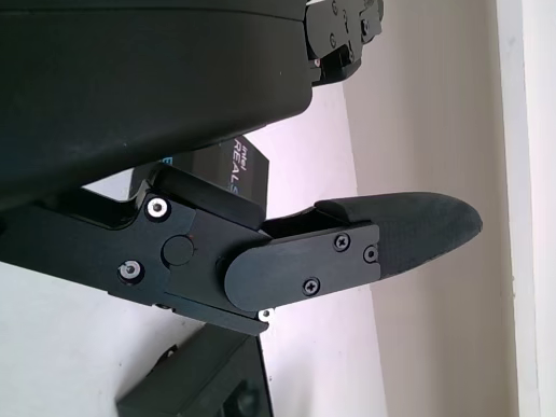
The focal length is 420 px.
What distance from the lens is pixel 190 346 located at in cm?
23.3

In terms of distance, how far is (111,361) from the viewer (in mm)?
187

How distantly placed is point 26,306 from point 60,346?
23 mm

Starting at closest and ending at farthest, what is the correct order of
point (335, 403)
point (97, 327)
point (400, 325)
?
1. point (97, 327)
2. point (335, 403)
3. point (400, 325)

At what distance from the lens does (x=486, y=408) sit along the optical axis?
604 millimetres

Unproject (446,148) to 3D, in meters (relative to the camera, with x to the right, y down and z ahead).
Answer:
(0.214, -0.077, 0.534)

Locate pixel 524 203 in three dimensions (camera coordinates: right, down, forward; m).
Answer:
(0.292, -0.007, 0.500)

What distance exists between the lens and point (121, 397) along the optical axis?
190 mm

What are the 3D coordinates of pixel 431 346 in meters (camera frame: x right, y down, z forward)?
(0.222, 0.199, 0.614)

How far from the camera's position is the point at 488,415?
0.61 m

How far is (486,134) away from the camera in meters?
0.51

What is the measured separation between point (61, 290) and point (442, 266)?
51.5 cm

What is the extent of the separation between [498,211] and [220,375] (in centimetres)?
44.8

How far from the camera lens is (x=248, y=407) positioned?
8.97 inches

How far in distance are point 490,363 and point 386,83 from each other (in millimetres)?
407

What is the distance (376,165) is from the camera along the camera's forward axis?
577 mm

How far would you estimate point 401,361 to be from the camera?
64.1 centimetres

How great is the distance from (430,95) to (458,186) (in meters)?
0.12

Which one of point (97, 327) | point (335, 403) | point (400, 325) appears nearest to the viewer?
point (97, 327)

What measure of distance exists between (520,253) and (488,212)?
0.200 ft

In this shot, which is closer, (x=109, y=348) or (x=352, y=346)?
(x=109, y=348)

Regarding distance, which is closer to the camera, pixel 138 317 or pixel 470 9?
pixel 138 317

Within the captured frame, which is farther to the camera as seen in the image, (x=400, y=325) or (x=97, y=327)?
(x=400, y=325)
